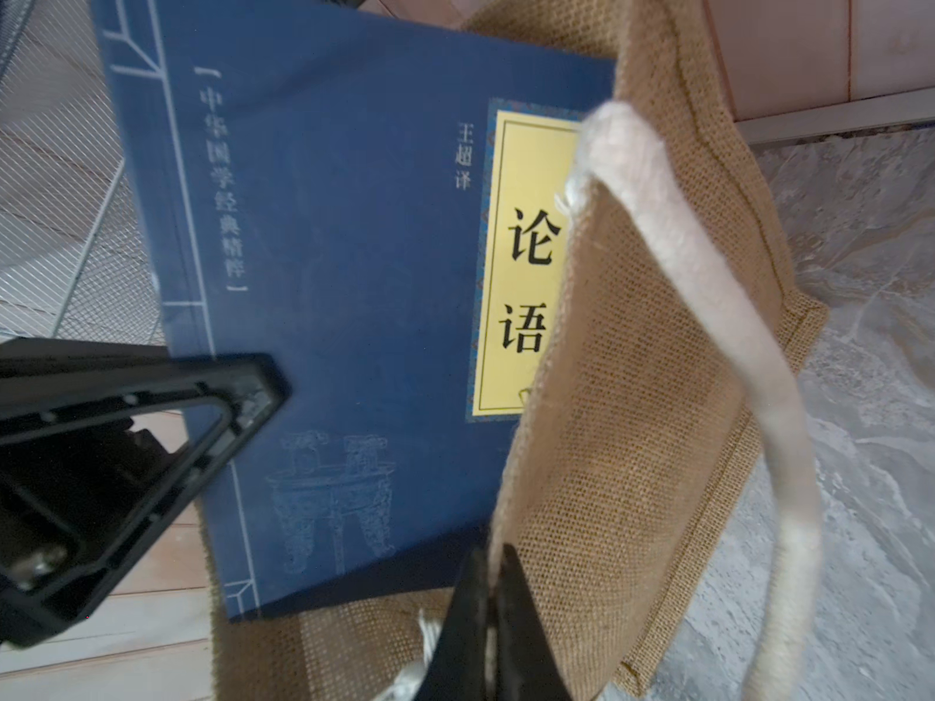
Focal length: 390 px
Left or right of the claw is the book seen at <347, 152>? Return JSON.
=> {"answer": "left"}
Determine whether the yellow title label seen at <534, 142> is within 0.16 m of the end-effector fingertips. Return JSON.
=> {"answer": true}
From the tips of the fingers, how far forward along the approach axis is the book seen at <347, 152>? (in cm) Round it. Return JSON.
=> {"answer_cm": 4}
